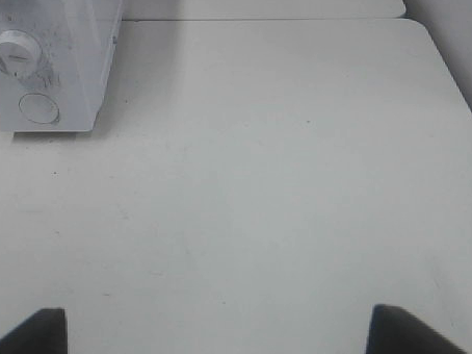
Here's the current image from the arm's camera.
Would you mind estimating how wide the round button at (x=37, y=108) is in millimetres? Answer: ~35 millimeters.
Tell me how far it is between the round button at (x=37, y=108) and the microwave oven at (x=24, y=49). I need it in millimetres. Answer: ~74 millimeters.
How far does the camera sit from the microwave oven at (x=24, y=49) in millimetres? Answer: ~434 millimeters.
